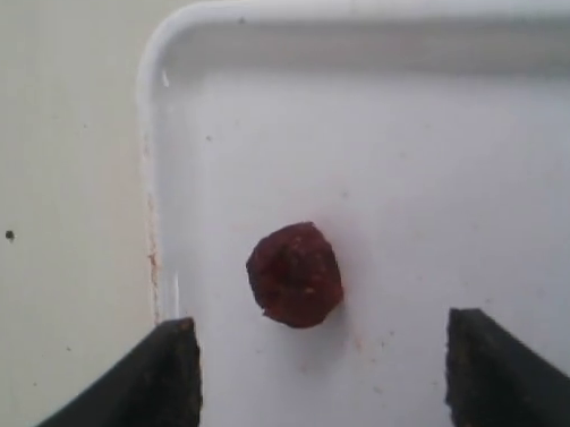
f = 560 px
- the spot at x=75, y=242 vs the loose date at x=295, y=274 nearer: the loose date at x=295, y=274
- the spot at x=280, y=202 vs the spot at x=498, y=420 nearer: the spot at x=498, y=420
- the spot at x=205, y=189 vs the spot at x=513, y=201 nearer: the spot at x=513, y=201
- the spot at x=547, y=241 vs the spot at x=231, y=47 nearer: the spot at x=547, y=241
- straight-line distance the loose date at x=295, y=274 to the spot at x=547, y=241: 6.7cm
